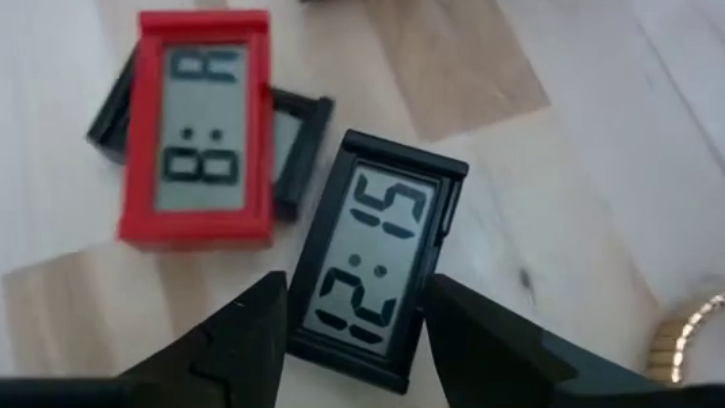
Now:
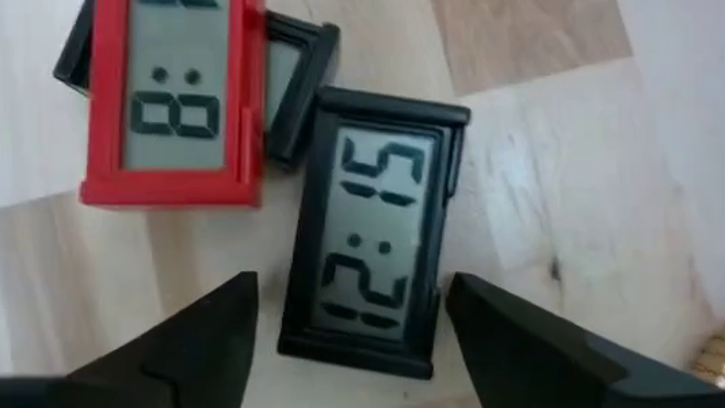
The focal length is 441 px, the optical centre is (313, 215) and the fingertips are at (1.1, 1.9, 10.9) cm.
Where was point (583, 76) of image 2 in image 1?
[517, 123]
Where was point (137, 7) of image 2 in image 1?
[169, 81]
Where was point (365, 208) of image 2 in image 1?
[368, 234]
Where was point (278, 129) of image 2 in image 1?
[285, 180]
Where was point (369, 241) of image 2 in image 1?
[367, 263]
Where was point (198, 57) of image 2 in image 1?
[220, 120]
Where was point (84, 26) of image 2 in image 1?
[115, 99]
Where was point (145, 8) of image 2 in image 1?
[176, 82]
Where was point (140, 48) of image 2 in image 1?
[171, 113]
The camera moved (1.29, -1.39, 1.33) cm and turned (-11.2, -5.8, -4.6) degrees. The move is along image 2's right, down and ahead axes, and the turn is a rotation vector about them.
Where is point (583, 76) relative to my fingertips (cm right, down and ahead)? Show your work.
Same point in image 1: (517, 123)
Lens distortion: small
Without the rotation = (517, 123) rotated by (11.2, 5.8, 4.6) degrees = (600, 41)
Disparity in y = 41 − 76 = -35 px
Pixels from centre = 41 − 215 = -174 px
Depth = (focal length × move down − pixels from centre × move ahead) ÷ disparity = (441 × (-1.39) − (-174) × 1.33) ÷ (-35) = (-612.99 − (-231.42)) ÷ (-35) = -381.57 ÷ (-35) = 10.9 cm
Right of the camera = (x − centre x) × depth ÷ focal length = (583 − 313) × 10.9 ÷ 441 = 6.7 cm
Down from the camera = (y − centre y) × depth ÷ focal length = (76 − 215) × 10.9 ÷ 441 = -3.4 cm
From the fingertips = (right, down, depth) − fingertips = (6.7, -3.4, 10.9) − (1.1, 1.9, 10.9) = (5.6, -5.3, 0.0) cm
Between the fingers? no
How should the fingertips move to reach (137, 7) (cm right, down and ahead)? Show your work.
Same point in image 1: (169, 81)
Lens distortion: small
Without the rotation = (169, 81) rotated by (11.2, 5.8, 4.6) degrees = (222, -26)
Disparity in x = 222 − 137 = 85 px
Pixels from centre = 222 − 313 = -91 px
Depth = (focal length × move right − pixels from centre × move ahead) ÷ disparity = (441 × 1.29 − (-91) × 1.33) ÷ 85 = (568.89 − (-121.03)) ÷ 85 = 689.92 ÷ 85 = 8.1 cm
Right of the camera = (x − centre x) × depth ÷ focal length = (137 − 313) × 8.1 ÷ 441 = -3.2 cm
Down from the camera = (y − centre y) × depth ÷ focal length = (7 − 215) × 8.1 ÷ 441 = -3.8 cm
From the fingertips = (right, down, depth) − fingertips = (-3.2, -3.8, 8.1) − (1.1, 1.9, 10.9) = (-4.3, -5.7, -2.8) cm
Between the fingers? no
